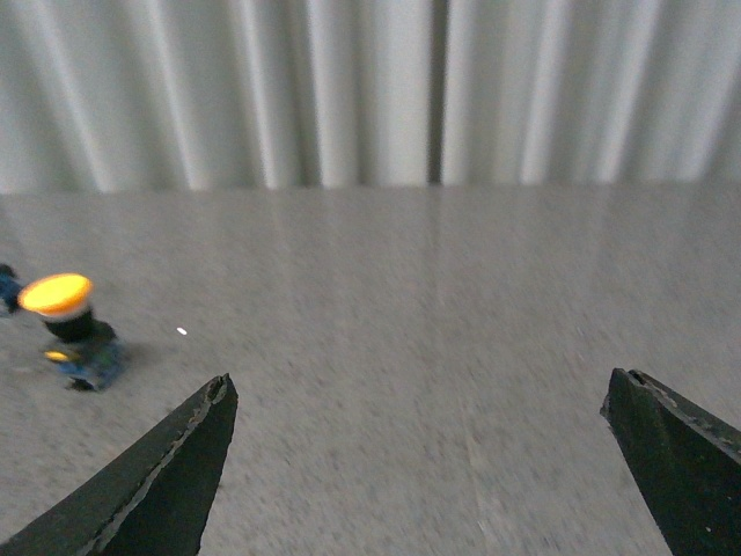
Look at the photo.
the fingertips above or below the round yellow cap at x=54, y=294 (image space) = Below.
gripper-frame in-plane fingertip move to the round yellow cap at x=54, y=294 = Left 21 cm, down 8 cm.
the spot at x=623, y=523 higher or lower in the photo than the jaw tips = Lower.
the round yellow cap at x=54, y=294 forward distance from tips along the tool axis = 17 cm.
